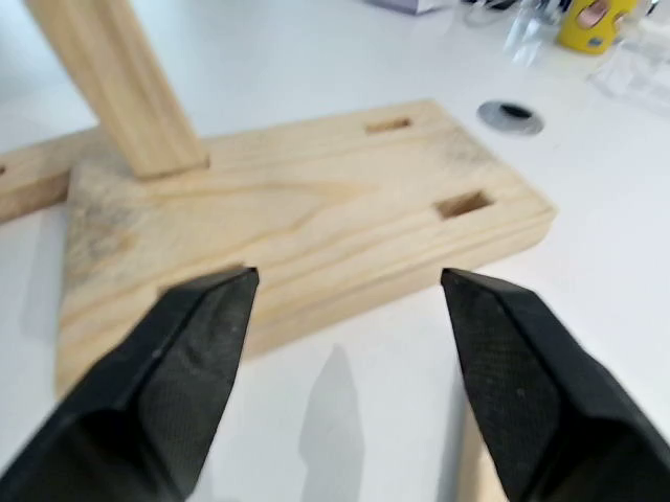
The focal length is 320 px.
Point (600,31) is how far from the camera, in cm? The estimated depth of point (600,31) from the camera is 39.6 centimeters.
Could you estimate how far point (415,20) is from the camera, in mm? From the lens, point (415,20) is about 462 millimeters away.
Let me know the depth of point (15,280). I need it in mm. The camera is separated from point (15,280) by 156 millimeters.
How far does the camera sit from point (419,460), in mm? In this image, the depth of point (419,460) is roughly 118 millimeters.
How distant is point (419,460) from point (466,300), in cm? distance from point (466,300) to point (419,460) is roughly 7.1 centimeters
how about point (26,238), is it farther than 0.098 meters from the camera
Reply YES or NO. YES.
